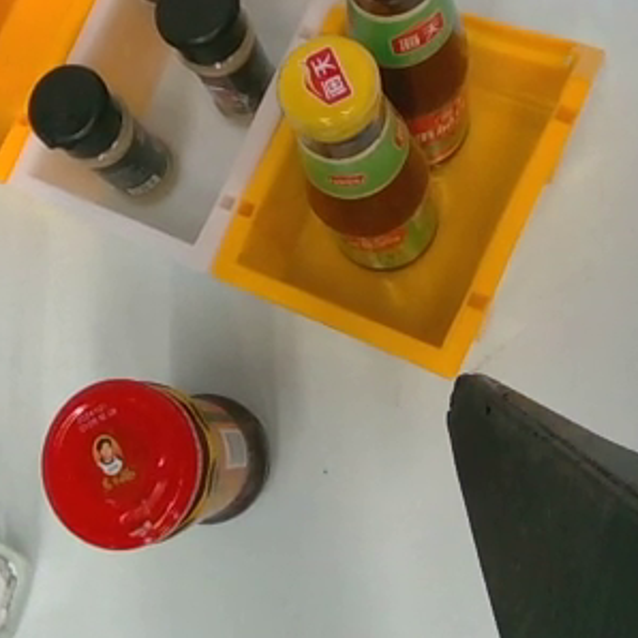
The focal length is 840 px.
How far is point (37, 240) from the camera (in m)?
0.506
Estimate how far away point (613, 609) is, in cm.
8.9
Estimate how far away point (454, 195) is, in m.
0.435
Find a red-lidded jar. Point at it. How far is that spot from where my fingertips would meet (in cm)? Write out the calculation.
Where the fingertips would meet: pixel (206, 387), depth: about 14.9 cm
Red-lidded jar: pixel (142, 463), depth: about 32.0 cm
Ahead = object depth - fingertip depth = 32.0 - 14.9 = 17.1 cm
Right of the fingertips: about -2.6 cm
Down from the fingertips: about 4.8 cm
Straight-line distance = sqrt(ahead^2 + right^2 + down^2) = sqrt(17.1^2 + (-2.6)^2 + 4.8^2) = 18.0 cm
